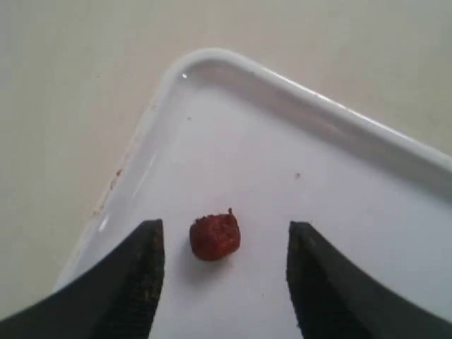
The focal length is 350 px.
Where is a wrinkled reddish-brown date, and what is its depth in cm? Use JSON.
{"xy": [214, 233], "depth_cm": 16.9}
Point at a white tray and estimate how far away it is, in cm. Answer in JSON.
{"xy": [233, 135], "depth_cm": 19.1}
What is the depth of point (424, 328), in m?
0.062
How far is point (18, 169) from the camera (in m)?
0.209
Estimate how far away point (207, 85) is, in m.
0.194
